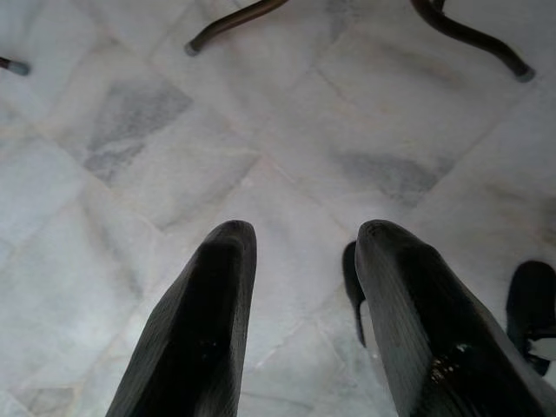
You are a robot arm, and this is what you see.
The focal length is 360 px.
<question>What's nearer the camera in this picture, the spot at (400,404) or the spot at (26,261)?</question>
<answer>The spot at (400,404)</answer>
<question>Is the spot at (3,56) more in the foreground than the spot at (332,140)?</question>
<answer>No</answer>
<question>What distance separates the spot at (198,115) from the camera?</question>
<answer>About 722 mm</answer>
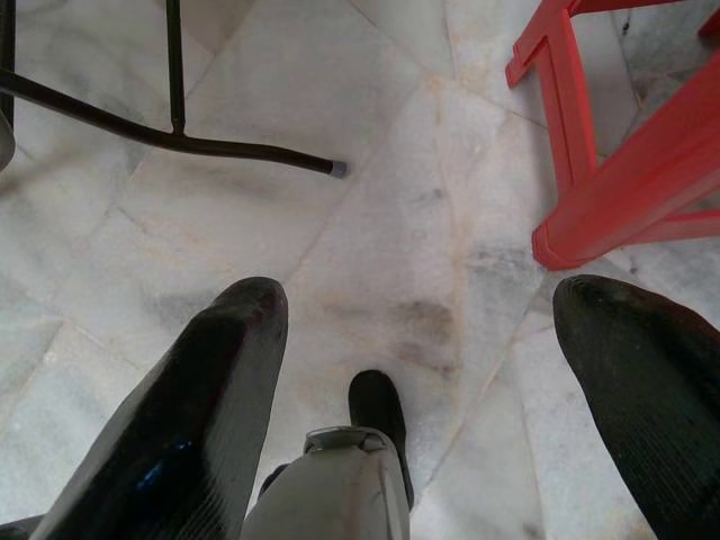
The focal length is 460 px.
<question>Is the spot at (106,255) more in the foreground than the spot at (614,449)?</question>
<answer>No</answer>
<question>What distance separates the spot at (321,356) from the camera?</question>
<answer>About 665 mm</answer>
